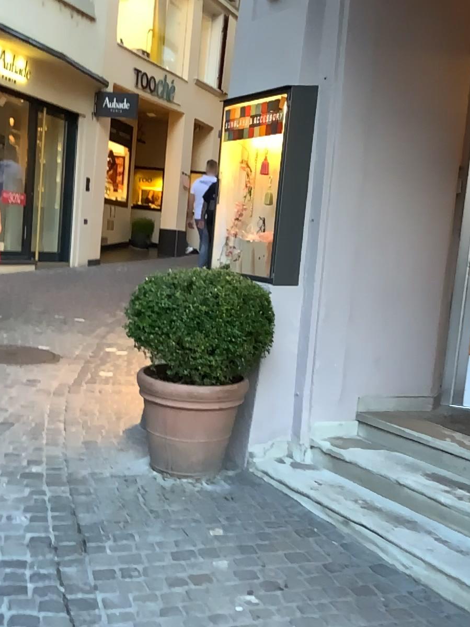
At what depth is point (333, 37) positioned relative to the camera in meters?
4.09

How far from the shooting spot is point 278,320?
13.9 feet

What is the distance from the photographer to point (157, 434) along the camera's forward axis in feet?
13.3

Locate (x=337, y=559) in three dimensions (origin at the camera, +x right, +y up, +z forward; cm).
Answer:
(40, -96, 325)

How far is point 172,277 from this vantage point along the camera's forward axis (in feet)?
13.2

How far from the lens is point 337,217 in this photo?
164 inches

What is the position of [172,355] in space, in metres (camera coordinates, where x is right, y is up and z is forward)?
(-0.29, -0.20, 3.91)

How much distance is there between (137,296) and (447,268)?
179cm

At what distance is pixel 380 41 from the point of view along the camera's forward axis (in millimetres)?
4171

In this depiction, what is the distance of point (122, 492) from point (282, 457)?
34.1 inches

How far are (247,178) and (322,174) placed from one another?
55 centimetres

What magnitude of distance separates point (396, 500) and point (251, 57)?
244cm

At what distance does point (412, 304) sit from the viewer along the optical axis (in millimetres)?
4526

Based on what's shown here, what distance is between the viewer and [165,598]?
2795mm

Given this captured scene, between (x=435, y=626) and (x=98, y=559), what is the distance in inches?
47.8

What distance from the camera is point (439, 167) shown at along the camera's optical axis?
454 cm

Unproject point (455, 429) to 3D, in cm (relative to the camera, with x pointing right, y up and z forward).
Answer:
(111, -59, 418)
